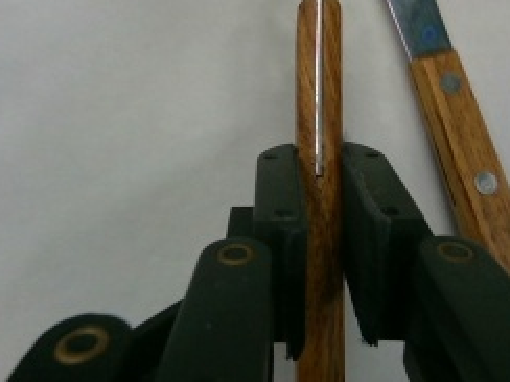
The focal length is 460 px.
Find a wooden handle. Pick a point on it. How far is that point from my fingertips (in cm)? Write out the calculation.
Where the fingertips would meet: pixel (318, 180), depth ≈ 11.4 cm
Wooden handle: pixel (483, 207), depth ≈ 11.4 cm
Ahead = object depth - fingertip depth = 11.4 - 11.4 = 0.0 cm
Right of the fingertips ≈ 4.2 cm
Down from the fingertips ≈ 0.7 cm
Distance = √(ahead² + right² + down²) = √(0.0² + 4.2² + 0.7²) = 4.3 cm
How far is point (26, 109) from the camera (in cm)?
12.1
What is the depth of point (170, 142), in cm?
12.2
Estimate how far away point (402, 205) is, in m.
0.074
